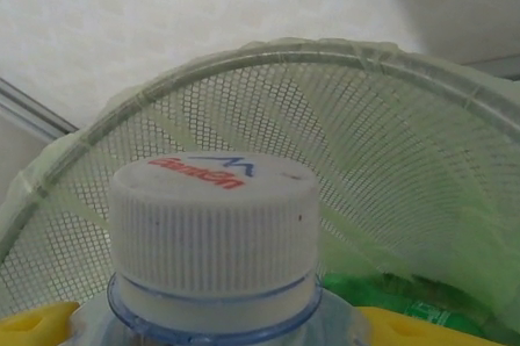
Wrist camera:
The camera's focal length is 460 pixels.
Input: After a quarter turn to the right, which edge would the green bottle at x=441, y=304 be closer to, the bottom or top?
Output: Bottom.
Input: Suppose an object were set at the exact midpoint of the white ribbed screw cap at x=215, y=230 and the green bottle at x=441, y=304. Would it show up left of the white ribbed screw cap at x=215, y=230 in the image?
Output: No.
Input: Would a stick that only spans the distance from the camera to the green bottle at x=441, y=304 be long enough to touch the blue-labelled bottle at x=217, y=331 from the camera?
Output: Yes.
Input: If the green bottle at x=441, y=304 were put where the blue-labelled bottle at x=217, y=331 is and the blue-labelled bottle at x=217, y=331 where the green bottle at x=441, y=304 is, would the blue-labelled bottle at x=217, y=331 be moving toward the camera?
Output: No.
